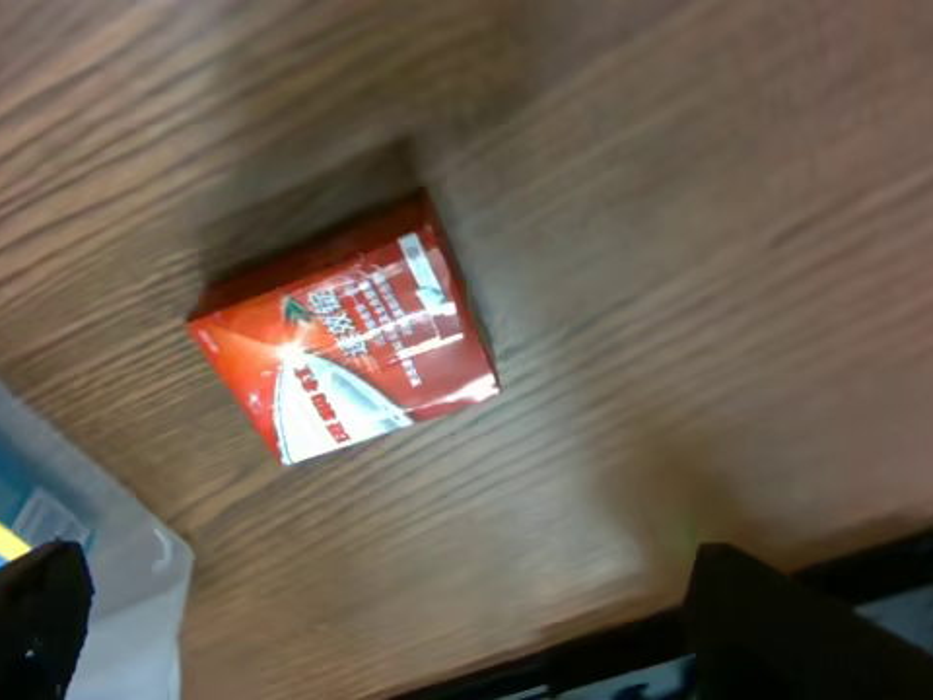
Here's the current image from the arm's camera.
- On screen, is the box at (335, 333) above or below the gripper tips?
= Above.
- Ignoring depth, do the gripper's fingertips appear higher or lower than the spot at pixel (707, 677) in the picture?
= Higher.
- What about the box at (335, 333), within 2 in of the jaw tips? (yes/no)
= No.
